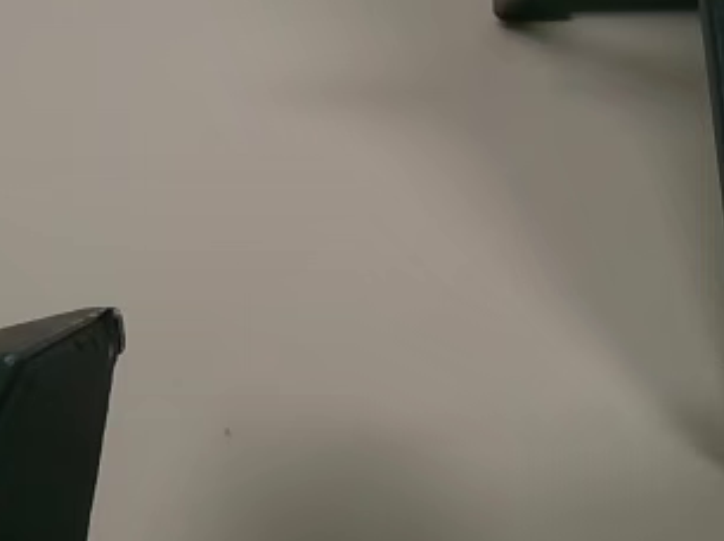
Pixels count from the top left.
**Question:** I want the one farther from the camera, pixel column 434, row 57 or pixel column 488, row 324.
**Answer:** pixel column 434, row 57

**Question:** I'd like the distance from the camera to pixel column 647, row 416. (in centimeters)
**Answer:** 16.0 cm

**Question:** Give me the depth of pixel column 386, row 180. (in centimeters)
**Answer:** 19.2 cm

